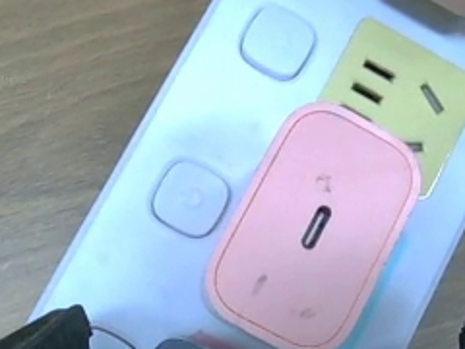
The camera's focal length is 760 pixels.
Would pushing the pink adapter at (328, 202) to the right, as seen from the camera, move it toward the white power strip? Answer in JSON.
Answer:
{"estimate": "no"}
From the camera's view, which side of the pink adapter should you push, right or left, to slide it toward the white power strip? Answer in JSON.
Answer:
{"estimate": "right"}
